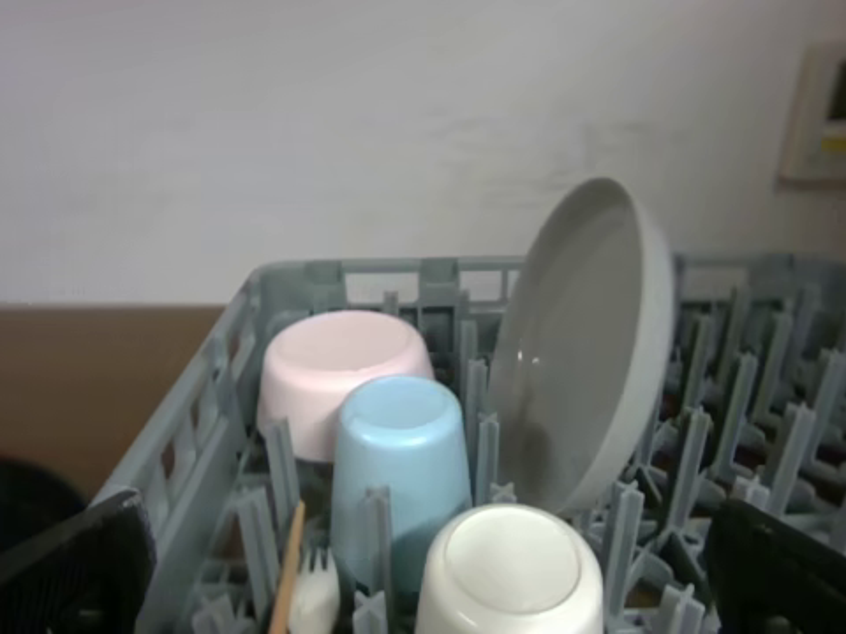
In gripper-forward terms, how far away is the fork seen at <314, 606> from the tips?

~10.3 centimetres

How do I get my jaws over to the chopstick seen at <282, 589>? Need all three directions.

Left 6.3 centimetres, down 14.6 centimetres, forward 10.9 centimetres

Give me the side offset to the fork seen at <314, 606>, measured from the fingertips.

Left 4.8 centimetres

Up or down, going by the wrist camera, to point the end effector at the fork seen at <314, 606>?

Down

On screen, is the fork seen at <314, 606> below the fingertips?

Yes

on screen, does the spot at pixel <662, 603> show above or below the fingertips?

Below

